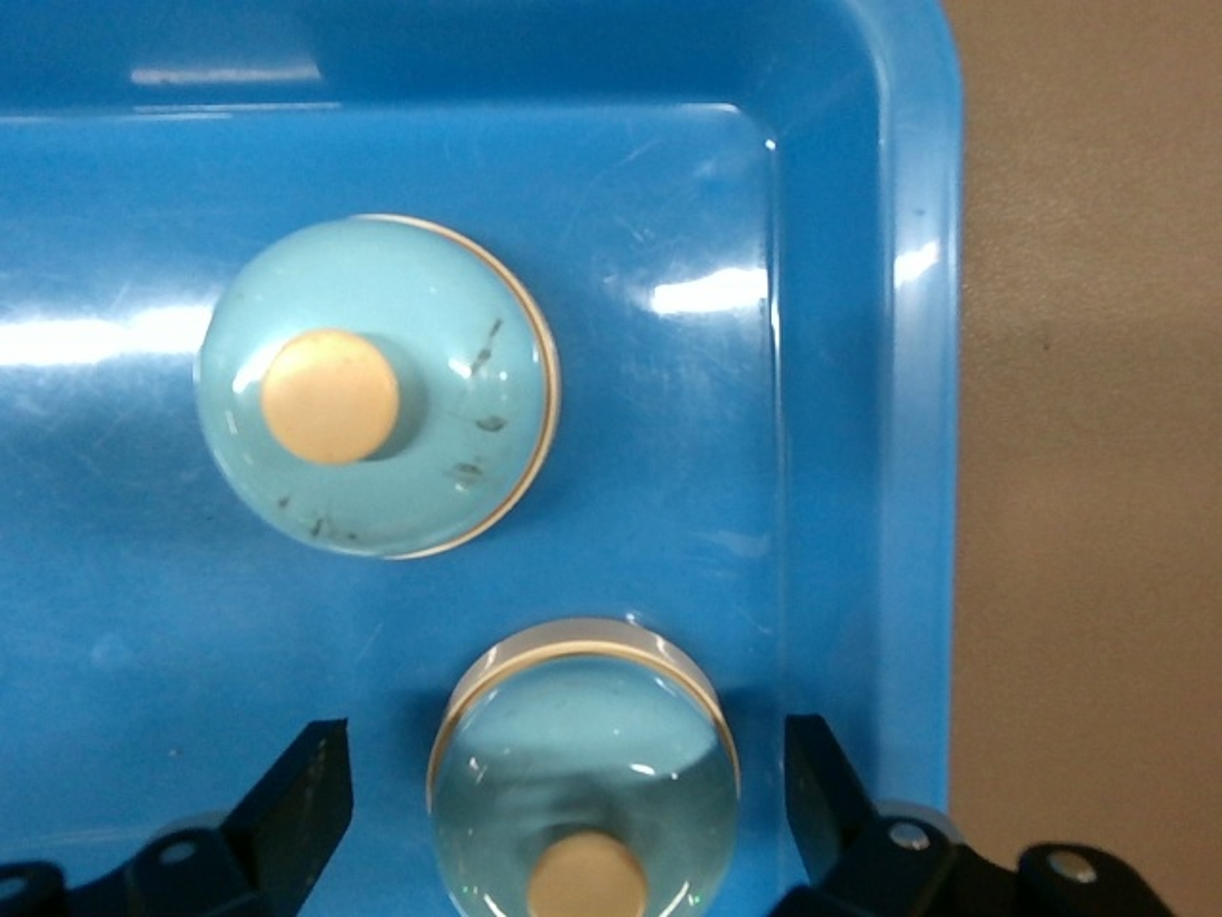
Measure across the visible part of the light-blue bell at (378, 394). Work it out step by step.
Actual span ≈ 5.7 cm
Endpoints: (378, 216), (378, 556)
Span in pixels = 556 − 216 = 340 px
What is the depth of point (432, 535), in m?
0.126
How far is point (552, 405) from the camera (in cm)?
13.9
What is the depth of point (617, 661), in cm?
14.3
